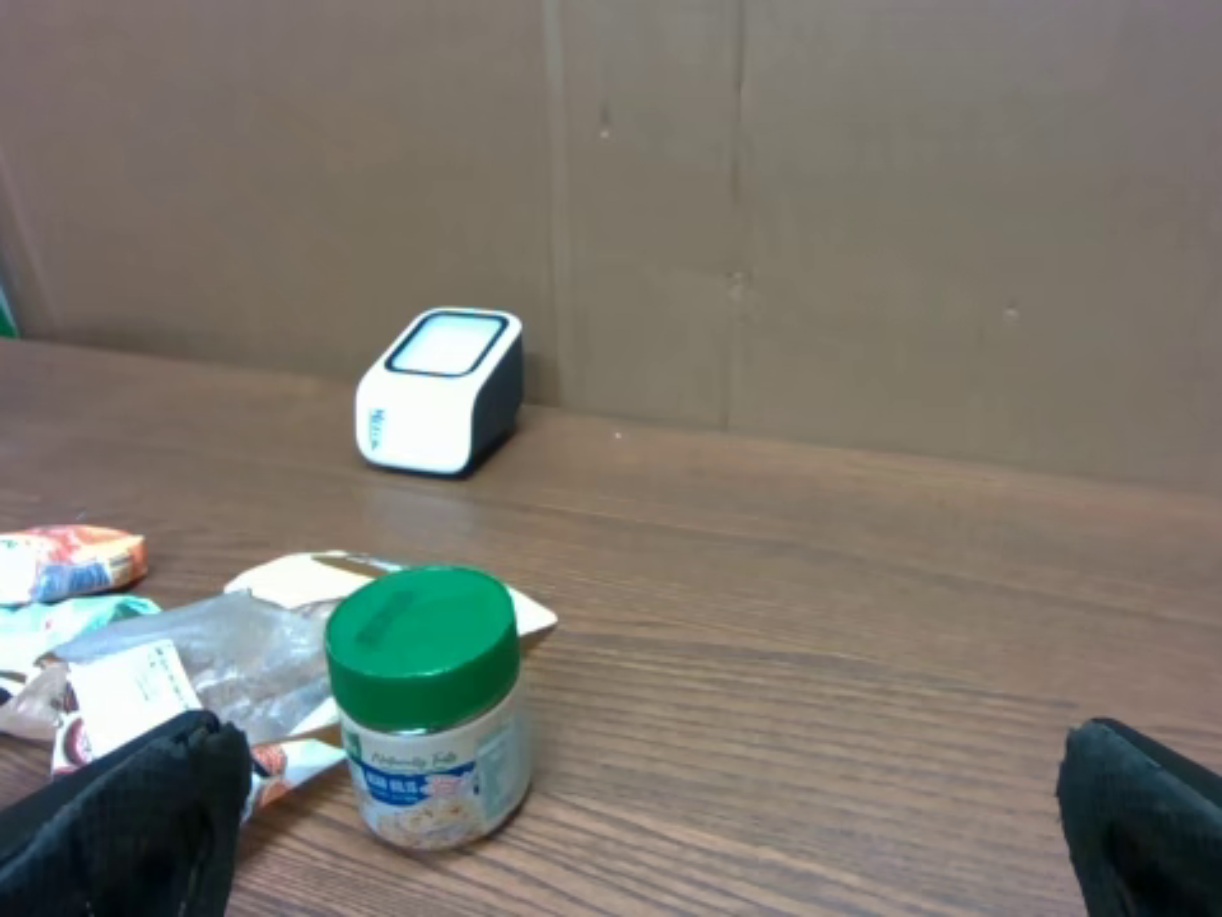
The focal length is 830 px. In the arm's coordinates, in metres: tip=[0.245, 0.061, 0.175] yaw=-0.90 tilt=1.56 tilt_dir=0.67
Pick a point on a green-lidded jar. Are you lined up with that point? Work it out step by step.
Green-lidded jar: at (426, 658)
Spot straight below the gripper: below the picture
Offset right in the picture ≈ -0.081 m
Offset up in the picture ≈ 0.147 m
Picture right, in the arm's axes = (cos(yaw), sin(yaw)) = (cos(-0.90), sin(-0.90)) = (0.622, -0.783)
Picture up, in the arm's axes = (-sin(yaw), cos(yaw)) = (0.783, 0.622)
Move = offset right × picture right + offset up × picture up = -0.081 × (0.622, -0.783) + 0.147 × (0.783, 0.622) = (0.065, 0.155) m
Goal = tip + move = (0.245, 0.061) + (0.065, 0.155) = (0.310, 0.216) m
Distance to move = √(0.065² + 0.155²) = 0.168 m
Lined up (within 0.02 m)? 0.168 ≥ 0.02, so no
